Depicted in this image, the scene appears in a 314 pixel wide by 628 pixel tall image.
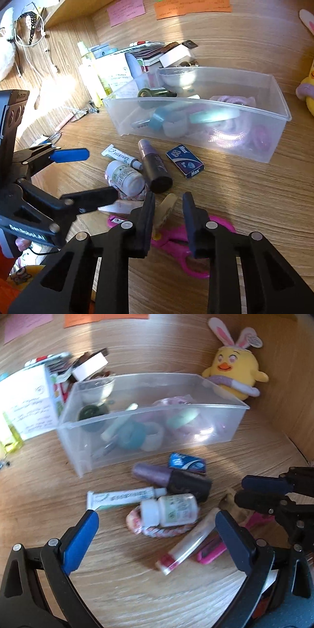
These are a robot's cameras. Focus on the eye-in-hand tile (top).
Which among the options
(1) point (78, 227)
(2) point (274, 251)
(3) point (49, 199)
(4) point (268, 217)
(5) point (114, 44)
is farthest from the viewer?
(5) point (114, 44)

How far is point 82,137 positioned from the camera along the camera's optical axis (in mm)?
318

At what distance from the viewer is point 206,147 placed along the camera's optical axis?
196 millimetres

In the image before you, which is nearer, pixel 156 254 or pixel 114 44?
pixel 156 254

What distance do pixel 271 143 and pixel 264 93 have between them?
0.483 feet

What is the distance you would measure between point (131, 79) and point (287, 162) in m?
0.355

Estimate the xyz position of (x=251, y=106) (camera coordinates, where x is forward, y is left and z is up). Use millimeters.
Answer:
(197, -151, 85)

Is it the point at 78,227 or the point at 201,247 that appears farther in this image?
the point at 78,227

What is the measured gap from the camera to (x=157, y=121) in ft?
0.668

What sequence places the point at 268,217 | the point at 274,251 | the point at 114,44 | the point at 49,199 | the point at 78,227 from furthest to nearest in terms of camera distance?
the point at 114,44 > the point at 78,227 > the point at 268,217 > the point at 49,199 > the point at 274,251

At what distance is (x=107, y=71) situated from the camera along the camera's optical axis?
13.42 inches

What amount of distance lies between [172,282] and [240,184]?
0.125m

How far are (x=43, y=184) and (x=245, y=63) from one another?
0.547 metres

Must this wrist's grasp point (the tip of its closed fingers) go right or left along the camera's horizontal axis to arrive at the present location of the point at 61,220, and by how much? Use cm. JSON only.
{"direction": "left", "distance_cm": 7.6}

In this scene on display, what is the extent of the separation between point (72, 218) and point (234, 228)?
137 millimetres

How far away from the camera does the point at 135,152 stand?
9.06 inches

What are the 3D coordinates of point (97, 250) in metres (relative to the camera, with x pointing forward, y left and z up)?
(0.063, 0.032, -0.048)

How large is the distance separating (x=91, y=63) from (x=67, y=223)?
1.261ft

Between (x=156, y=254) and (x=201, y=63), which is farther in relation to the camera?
(x=201, y=63)

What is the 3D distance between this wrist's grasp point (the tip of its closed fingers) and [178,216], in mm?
28

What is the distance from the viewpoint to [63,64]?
344mm

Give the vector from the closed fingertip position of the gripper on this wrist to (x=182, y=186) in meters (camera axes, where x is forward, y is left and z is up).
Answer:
(0.038, -0.019, 0.006)

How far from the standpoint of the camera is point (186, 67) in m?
0.261

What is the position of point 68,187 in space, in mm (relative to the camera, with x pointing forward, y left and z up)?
(215, 148, -49)

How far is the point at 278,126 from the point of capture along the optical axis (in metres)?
0.110

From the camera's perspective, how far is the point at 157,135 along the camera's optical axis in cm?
23.1

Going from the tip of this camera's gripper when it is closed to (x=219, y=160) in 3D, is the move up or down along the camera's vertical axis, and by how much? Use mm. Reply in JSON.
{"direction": "up", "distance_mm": 35}
